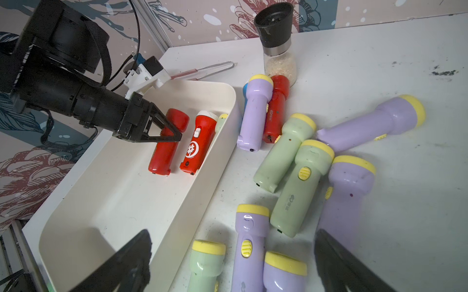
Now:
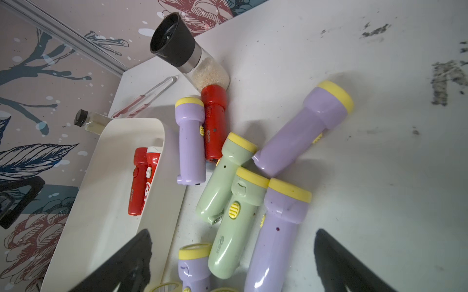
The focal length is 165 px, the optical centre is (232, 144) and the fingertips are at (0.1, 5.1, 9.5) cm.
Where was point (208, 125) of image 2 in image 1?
[271, 107]
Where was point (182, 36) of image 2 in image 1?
[286, 25]
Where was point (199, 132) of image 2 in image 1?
[265, 108]
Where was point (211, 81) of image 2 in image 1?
[286, 71]
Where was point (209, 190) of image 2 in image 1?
[272, 156]
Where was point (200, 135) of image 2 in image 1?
[265, 111]
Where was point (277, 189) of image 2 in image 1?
[349, 162]
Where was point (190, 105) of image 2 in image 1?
[266, 83]
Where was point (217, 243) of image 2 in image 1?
[286, 201]
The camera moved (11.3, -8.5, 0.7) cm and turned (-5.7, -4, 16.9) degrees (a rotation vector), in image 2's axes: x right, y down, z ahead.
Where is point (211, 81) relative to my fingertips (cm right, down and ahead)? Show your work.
In image 1: (286, 71)
Lens distortion: small
Corrected for the turn = (286, 71) rotated by (5.7, 4, -16.9) degrees = (274, 33)
Disparity in x = 274 - 211 = 63 px
Pixels from centre = 274 - 232 = 42 px
Depth = (focal length · move right - pixels from centre · move ahead) / disparity = (165 · 11.3 - 42 · 0.7) / 63 = (1864.5 - 29.4) / 63 = 1835.1 / 63 = 29.1 cm
Right of the camera ≈ -3.7 cm
Down from the camera ≈ -10.4 cm
Offset = (right, down, depth) - fingertips = (-3.7, -10.4, 29.1) - (0.1, 5.1, 9.5) = (-3.8, -15.5, 19.6) cm
Is that point where the fingertips would close? no
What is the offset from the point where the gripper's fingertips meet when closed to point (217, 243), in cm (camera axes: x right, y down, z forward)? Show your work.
In image 1: (286, 201)
Lens distortion: small
Corrected for the turn = (286, 201) rotated by (5.7, 4, -16.9) degrees = (310, 165)
Disparity in x = 310 - 217 = 93 px
Pixels from centre = 310 - 232 = 78 px
Depth = (focal length · move right - pixels from centre · move ahead) / disparity = (165 · 11.3 - 78 · 0.7) / 93 = (1864.5 - 54.6) / 93 = 1809.9 / 93 = 19.5 cm
Right of the camera ≈ -1.8 cm
Down from the camera ≈ 11.0 cm
Offset = (right, down, depth) - fingertips = (-1.8, 11.0, 19.5) - (0.1, 5.1, 9.5) = (-1.9, 5.9, 10.0) cm
Is that point where the fingertips would close? no
